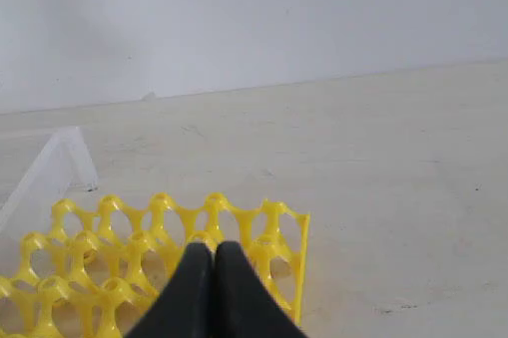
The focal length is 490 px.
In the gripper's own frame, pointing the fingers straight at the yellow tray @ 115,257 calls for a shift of 3.1 inches to the left and 6.0 inches down.
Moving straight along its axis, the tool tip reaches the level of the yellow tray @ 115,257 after 9.6 inches.
